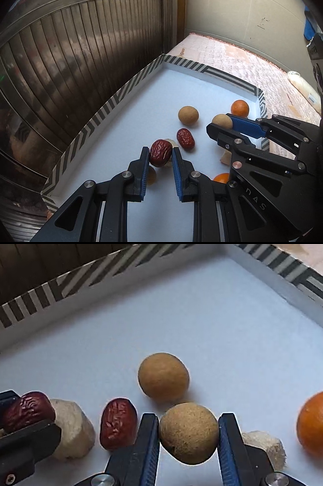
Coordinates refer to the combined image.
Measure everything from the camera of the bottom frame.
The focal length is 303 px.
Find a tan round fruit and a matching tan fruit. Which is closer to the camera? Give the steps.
Tan round fruit: at (188, 432), depth ≈ 10.7 cm
Matching tan fruit: at (163, 377), depth ≈ 15.2 cm
Comparison: 10.7 < 15.2
Closer: tan round fruit
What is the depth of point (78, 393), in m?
0.175
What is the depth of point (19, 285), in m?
0.300
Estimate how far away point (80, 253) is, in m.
0.332
